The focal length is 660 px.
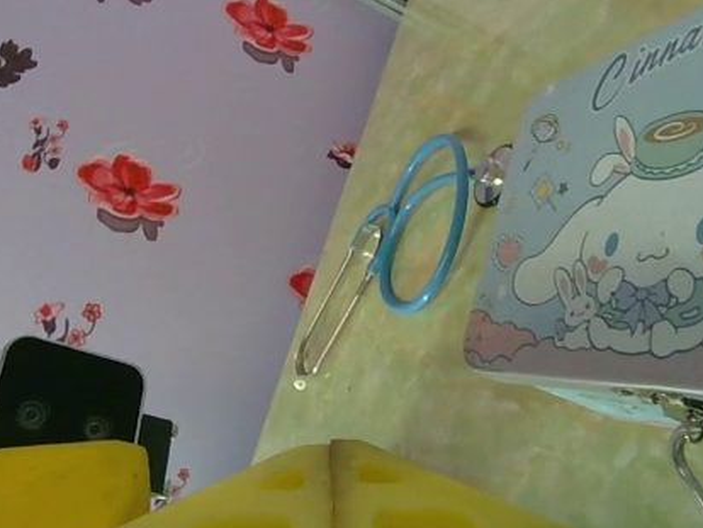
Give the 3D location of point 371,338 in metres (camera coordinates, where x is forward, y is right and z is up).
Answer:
(0.543, 0.015, -0.060)

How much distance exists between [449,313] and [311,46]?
51.8cm

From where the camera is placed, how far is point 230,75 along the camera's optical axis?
797 mm

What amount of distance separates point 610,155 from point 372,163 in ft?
1.546

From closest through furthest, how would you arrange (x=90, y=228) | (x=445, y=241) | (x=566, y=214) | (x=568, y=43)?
(x=566, y=214) → (x=568, y=43) → (x=445, y=241) → (x=90, y=228)

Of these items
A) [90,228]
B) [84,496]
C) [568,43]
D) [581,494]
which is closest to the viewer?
[84,496]

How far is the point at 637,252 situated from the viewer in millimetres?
209

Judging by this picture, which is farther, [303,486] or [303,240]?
[303,240]

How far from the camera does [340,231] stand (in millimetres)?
716

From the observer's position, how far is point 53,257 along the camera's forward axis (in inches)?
27.64

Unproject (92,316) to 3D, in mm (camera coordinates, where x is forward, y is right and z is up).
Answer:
(713, -283, -57)

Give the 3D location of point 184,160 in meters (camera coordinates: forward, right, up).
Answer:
(0.767, -0.198, 0.123)

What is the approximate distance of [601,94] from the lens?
25.1cm

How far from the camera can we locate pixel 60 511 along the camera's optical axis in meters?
0.096

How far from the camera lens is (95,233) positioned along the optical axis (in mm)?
721

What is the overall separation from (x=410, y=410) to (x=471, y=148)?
0.201 metres

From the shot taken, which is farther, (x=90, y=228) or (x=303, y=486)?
(x=90, y=228)

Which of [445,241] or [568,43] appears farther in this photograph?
[445,241]

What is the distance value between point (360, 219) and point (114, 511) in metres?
0.576

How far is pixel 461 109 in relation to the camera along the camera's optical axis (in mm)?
550

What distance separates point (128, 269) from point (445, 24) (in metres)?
0.431

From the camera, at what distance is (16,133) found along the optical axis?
27.43 inches

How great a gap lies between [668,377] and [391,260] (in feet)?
1.249
